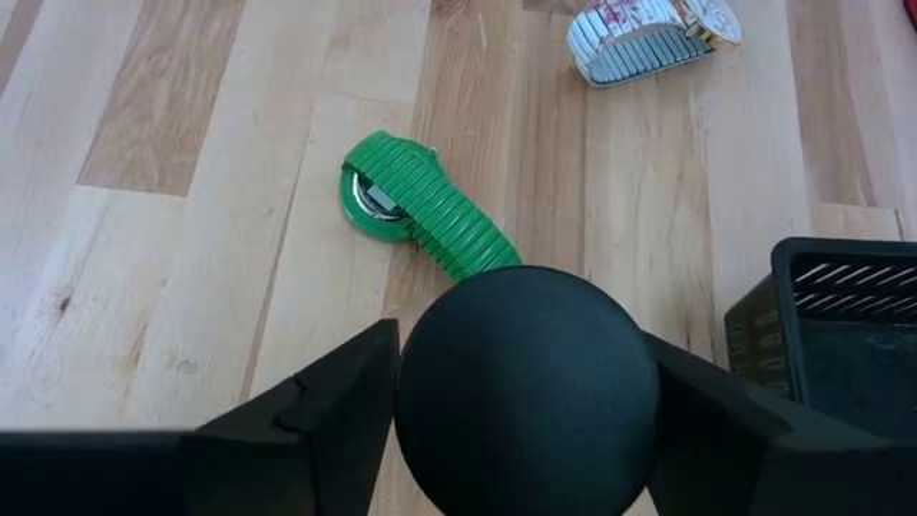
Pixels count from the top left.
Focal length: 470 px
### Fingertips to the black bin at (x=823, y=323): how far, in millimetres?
151 millimetres

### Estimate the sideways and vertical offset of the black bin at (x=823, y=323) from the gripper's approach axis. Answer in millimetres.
right by 132 millimetres, down by 31 millimetres

